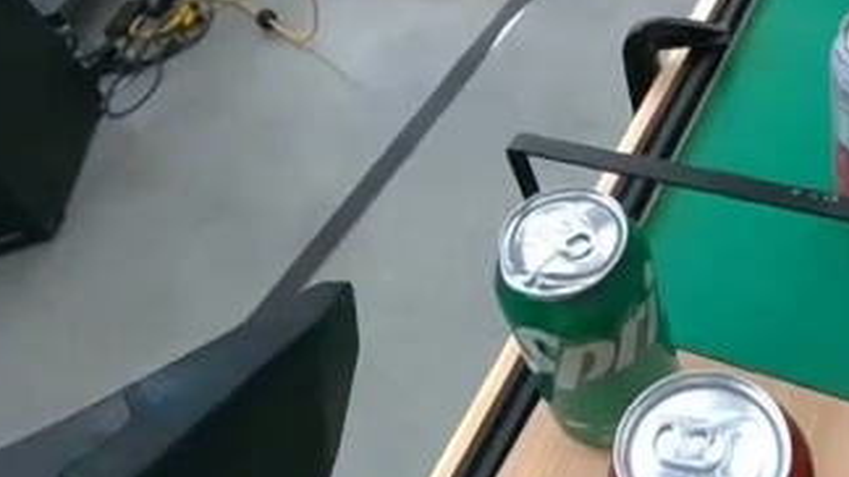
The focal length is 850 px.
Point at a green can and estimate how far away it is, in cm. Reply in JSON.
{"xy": [577, 268], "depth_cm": 31.7}
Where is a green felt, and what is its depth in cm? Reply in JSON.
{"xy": [787, 284], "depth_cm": 48.8}
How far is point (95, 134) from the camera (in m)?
2.377
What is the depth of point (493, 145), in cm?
190.8
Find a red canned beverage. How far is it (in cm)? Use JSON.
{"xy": [711, 465], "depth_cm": 25.2}
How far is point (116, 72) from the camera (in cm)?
259.1
